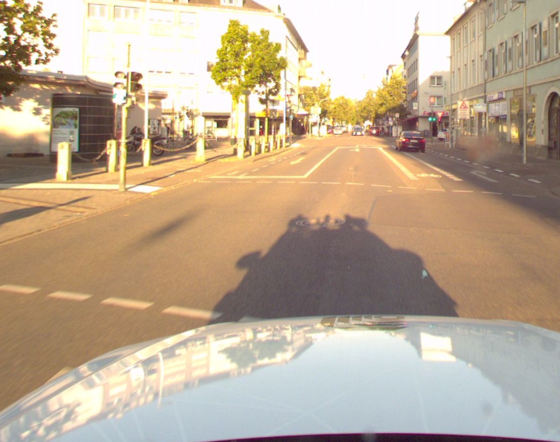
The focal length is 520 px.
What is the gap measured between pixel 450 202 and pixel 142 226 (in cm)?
563

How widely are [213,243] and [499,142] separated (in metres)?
29.9

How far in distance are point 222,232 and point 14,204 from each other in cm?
589

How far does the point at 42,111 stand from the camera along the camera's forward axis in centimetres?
2645

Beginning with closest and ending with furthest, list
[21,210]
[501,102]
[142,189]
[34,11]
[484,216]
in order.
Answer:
[484,216]
[21,210]
[142,189]
[34,11]
[501,102]

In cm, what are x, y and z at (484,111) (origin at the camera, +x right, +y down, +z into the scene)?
(1476, -764, 3492)

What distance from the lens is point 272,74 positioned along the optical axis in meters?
35.0

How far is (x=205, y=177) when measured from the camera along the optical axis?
17.8 meters

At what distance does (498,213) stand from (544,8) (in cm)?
1996

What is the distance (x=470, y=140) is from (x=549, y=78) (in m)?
18.6

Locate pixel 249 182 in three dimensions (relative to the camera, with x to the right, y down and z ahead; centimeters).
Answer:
(-79, -113, 1511)

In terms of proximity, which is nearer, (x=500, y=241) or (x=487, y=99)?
(x=500, y=241)

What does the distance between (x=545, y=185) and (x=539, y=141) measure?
12744mm

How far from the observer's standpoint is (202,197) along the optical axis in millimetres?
12397

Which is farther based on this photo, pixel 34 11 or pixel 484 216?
pixel 34 11

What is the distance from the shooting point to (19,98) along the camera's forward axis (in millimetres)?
25361

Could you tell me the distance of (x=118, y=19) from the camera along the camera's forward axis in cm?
6155

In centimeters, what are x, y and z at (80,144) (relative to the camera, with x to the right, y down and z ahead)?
(-764, -309, 2139)

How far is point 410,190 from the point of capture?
11878 millimetres

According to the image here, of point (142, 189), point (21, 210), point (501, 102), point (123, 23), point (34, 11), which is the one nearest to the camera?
point (21, 210)

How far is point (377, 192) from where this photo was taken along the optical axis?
11.7 meters

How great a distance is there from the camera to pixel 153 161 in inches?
904

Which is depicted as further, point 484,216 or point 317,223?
point 484,216
